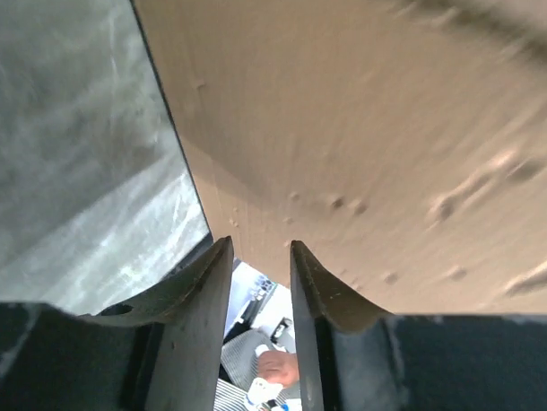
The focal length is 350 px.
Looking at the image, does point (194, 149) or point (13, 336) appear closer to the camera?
point (13, 336)

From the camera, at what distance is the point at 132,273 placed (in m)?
0.204

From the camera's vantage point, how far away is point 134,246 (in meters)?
0.187

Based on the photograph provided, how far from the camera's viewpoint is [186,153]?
17.8 cm

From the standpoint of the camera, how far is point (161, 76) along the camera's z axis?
13.0 centimetres

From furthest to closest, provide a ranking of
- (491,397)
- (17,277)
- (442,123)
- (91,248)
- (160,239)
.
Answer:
(160,239) → (91,248) → (17,277) → (442,123) → (491,397)

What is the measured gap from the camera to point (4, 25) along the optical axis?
0.252ft

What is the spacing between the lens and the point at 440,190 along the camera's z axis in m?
0.100

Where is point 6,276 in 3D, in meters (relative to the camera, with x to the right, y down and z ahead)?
(-0.092, 0.024, 0.119)

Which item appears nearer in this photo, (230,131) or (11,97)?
(11,97)

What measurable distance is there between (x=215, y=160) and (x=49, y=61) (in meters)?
0.082

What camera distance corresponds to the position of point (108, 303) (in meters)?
0.200

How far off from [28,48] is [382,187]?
10.3cm

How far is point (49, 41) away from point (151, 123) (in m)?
0.055

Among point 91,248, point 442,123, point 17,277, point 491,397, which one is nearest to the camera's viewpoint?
point 491,397

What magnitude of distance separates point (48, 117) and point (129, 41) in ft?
0.110

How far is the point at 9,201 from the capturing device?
0.339 feet

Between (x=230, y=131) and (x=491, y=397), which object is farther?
(x=230, y=131)

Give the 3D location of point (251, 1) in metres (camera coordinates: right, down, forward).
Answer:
(-0.005, -0.048, 0.082)

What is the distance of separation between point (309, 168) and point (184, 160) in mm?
82

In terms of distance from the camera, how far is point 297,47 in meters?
0.086

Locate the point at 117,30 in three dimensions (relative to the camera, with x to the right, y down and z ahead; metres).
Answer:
(-0.046, -0.052, 0.103)

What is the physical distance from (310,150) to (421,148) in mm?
37
